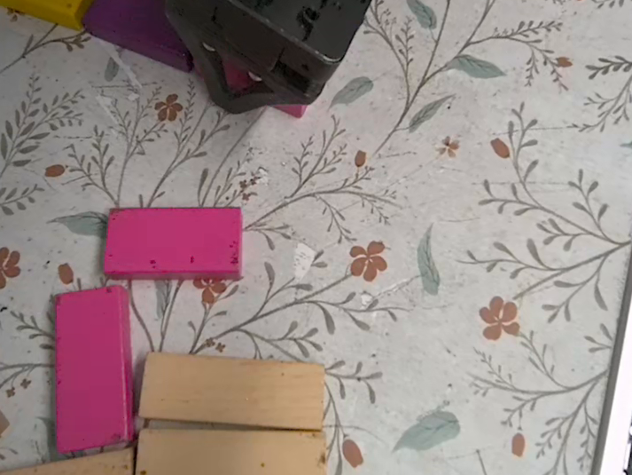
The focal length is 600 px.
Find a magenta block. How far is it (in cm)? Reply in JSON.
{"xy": [90, 314], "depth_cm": 25.4}
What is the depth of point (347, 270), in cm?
27.5
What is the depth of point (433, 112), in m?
0.303
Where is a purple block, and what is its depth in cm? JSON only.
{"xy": [126, 19], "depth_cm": 30.4}
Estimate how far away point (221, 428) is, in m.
0.244
